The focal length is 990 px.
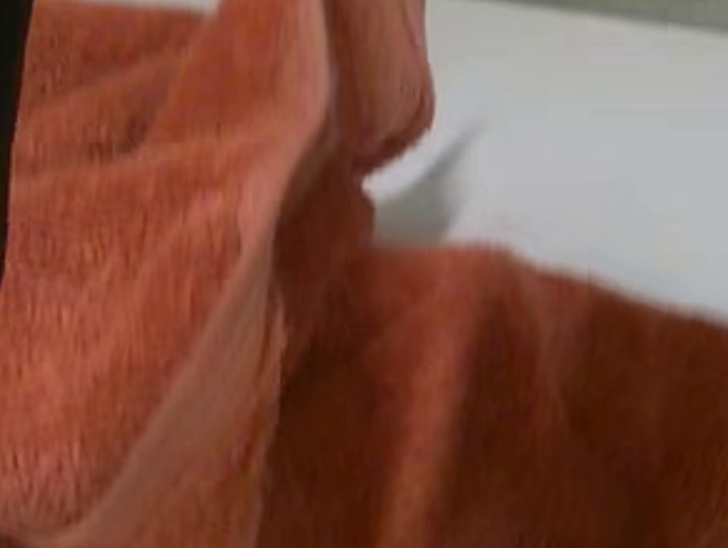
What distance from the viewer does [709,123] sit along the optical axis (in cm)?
49.8

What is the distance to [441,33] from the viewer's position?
24.27 inches

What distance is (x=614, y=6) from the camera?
0.65m

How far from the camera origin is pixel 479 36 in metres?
0.61

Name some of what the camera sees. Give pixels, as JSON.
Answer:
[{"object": "towel", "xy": [381, 539]}]
